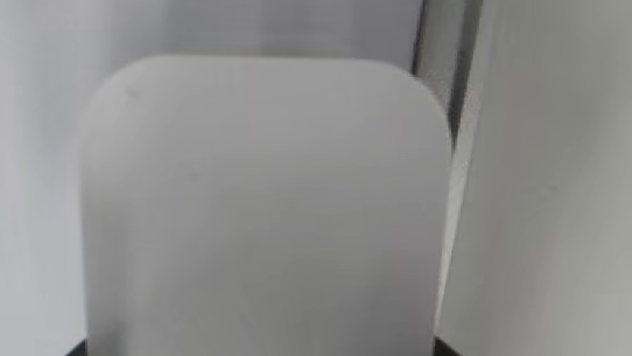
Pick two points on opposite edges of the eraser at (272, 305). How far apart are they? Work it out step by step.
True size ~ 5.8 cm
Opposite edges: (88, 305), (434, 305)
Size in the image = 434 - 88 = 346 px
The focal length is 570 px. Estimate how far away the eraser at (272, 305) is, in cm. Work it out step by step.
Depth = focal length * true size / size in the image = 570 * 5.8 / 346 = 9.6 cm
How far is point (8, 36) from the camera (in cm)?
15.1
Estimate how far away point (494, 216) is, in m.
0.164
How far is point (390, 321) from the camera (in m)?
0.096
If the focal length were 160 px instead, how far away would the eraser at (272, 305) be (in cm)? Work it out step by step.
Depth = focal length * true size / size in the image = 160 * 5.8 / 346 = 2.7 cm
